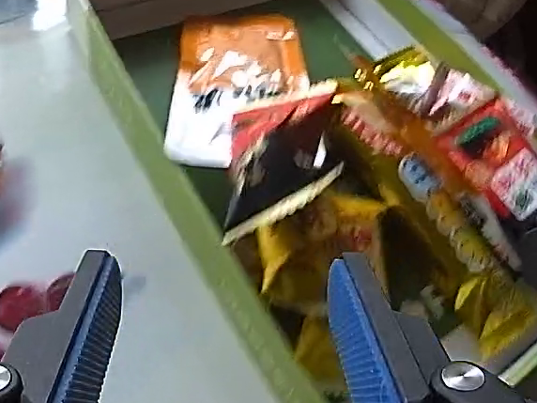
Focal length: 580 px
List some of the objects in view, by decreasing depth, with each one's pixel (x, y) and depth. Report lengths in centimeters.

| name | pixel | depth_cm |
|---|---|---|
| orange and white packet | [225, 66] | 24.0 |
| yellow snack packet | [314, 350] | 17.3 |
| yellow snack packet | [297, 252] | 16.8 |

